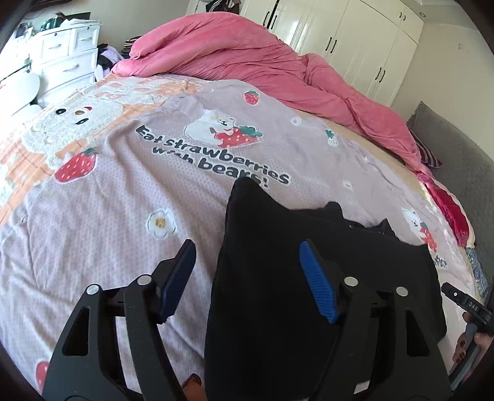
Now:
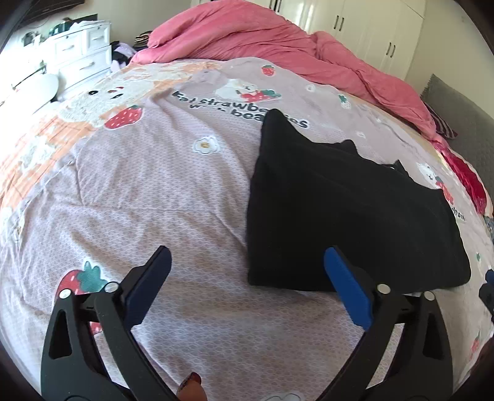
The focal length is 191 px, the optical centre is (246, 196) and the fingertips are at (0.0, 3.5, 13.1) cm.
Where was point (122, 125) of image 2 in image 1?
[73, 179]
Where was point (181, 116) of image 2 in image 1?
[137, 171]
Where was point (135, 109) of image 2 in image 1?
[88, 156]
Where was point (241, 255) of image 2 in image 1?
[200, 370]
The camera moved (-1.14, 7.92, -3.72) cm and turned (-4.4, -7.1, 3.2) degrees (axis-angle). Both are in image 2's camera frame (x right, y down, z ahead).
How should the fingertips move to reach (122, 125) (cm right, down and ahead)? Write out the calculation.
In image 1: (73, 179)
Lens distortion: too large to triangulate
Depth ~ 21.9 cm
Right of the camera ~ -17.9 cm
Down from the camera ~ -10.3 cm
From the fingertips = (right, down, depth) - fingertips = (-17.9, -10.3, 21.9) - (0.0, 3.5, 13.1) = (-17.9, -13.8, 8.8) cm
If I closed now, would that point be between the fingertips? no
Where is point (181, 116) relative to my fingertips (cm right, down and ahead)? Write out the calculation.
In image 1: (137, 171)
Lens distortion: too large to triangulate
Depth ~ 25.1 cm
Right of the camera ~ -9.6 cm
Down from the camera ~ -11.8 cm
From the fingertips = (right, down, depth) - fingertips = (-9.6, -11.8, 25.1) - (0.0, 3.5, 13.1) = (-9.6, -15.3, 12.0) cm
If I closed now, would that point be between the fingertips? no
